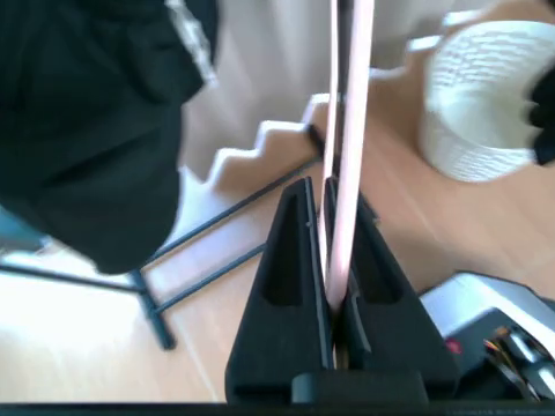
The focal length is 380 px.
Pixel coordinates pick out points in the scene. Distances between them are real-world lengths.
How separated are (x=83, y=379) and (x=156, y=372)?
239 mm

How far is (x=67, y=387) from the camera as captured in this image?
1180mm

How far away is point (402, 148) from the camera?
1.23 meters

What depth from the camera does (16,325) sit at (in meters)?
1.26

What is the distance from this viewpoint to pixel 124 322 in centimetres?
120.4

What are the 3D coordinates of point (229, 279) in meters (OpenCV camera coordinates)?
(-0.151, 0.221, 1.188)

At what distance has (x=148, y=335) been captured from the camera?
46.44 inches

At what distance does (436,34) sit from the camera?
127.1 centimetres

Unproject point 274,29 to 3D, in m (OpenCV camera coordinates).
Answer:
(-0.007, -0.412, 0.861)

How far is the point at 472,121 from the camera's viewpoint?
3.912 feet

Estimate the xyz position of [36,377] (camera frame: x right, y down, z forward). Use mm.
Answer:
(-761, 536, 1203)

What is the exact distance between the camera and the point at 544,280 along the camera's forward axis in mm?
1049

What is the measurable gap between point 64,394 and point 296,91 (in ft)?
3.83

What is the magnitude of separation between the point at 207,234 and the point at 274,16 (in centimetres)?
69.7

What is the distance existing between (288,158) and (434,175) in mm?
477

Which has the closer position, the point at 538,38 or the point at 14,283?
the point at 538,38

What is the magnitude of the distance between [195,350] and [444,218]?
85.9 cm

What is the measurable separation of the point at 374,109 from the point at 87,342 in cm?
121.2

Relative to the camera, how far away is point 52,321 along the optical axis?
1.24m
